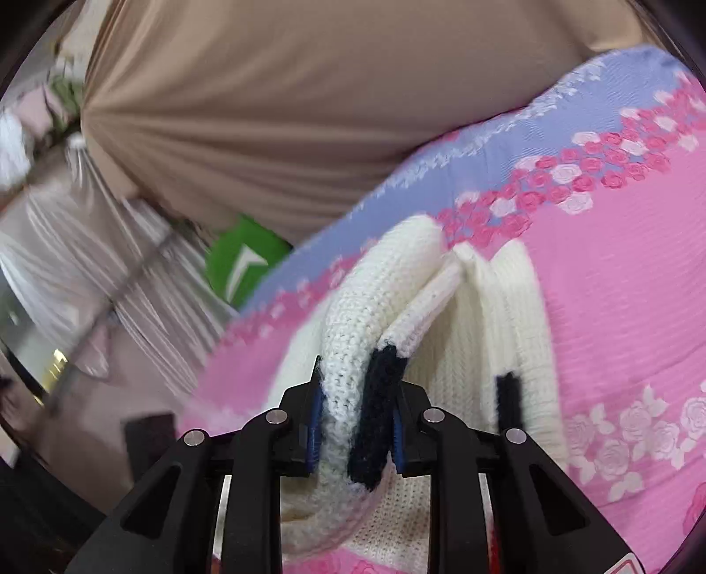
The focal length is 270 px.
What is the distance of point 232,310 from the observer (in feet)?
3.37

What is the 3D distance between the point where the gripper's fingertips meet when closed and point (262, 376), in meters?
0.39

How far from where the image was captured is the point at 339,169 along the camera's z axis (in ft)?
2.16

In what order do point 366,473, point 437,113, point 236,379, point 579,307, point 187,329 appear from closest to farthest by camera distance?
point 366,473 → point 579,307 → point 437,113 → point 236,379 → point 187,329

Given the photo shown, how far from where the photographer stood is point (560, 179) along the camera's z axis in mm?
212

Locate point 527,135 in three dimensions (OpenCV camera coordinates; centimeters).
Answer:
(25.4, -23.5, 28.8)

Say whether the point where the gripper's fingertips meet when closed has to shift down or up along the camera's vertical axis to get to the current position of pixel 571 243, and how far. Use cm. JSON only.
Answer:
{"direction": "up", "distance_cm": 8.0}

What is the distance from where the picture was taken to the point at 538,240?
8.03 inches

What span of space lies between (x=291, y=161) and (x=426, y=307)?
2.219 feet

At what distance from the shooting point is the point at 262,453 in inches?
2.37

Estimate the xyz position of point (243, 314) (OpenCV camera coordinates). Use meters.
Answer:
(-0.372, 0.061, 0.862)

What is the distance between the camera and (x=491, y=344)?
15.0cm

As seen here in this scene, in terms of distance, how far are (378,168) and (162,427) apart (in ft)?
2.25

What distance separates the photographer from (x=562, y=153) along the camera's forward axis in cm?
22.2

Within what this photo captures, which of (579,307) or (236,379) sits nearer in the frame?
(579,307)

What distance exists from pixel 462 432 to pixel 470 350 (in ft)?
0.31

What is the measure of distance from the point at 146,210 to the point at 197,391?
0.74 metres

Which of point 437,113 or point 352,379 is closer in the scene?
point 352,379

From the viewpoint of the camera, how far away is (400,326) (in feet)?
0.35

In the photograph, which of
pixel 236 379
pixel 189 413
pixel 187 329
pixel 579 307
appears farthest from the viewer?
pixel 187 329

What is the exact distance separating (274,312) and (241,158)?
448 mm

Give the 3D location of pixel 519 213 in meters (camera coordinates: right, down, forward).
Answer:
(0.173, -0.087, 0.239)

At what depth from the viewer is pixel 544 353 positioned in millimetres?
133

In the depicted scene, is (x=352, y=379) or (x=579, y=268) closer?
(x=352, y=379)

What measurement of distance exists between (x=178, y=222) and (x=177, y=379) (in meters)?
0.62

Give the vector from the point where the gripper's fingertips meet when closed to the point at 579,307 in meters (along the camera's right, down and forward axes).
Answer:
(0.157, -0.029, 0.014)

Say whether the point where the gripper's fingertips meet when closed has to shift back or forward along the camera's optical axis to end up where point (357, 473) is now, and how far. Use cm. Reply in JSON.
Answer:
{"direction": "back", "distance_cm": 4.7}
